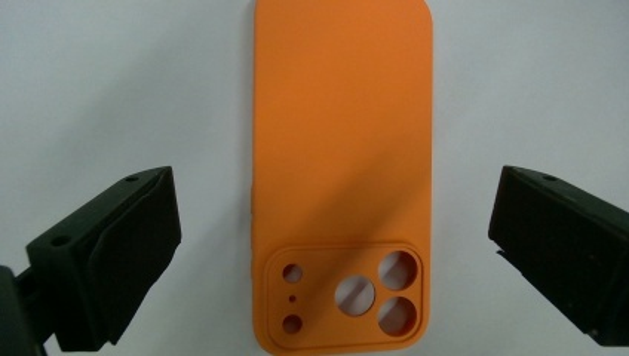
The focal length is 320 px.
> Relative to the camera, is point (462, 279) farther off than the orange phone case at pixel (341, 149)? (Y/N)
Y
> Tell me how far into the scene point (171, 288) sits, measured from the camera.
13.3 cm
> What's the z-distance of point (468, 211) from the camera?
15.1 cm
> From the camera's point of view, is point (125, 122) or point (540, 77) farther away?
point (540, 77)
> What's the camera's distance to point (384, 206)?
13.3 cm
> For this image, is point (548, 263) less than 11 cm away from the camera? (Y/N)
Y
